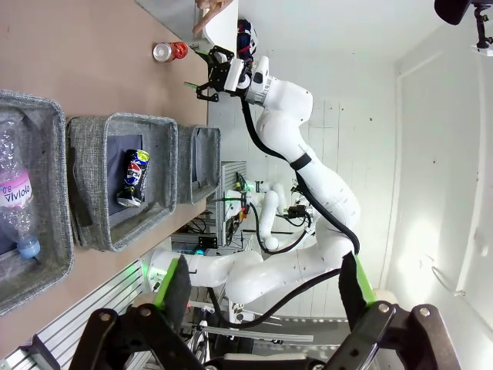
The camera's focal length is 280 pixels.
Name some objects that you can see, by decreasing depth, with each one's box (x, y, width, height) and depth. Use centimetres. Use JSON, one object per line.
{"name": "gray fabric basket", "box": [178, 125, 42, 79], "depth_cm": 97.7}
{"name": "crushed pepsi can", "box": [117, 150, 33, 57], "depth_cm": 52.7}
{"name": "gray fabric basket", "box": [69, 113, 109, 138], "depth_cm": 39.3}
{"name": "gray fabric basket", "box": [0, 90, 73, 225], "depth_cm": 28.4}
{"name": "clear plastic water bottle", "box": [0, 122, 40, 136], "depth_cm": 27.5}

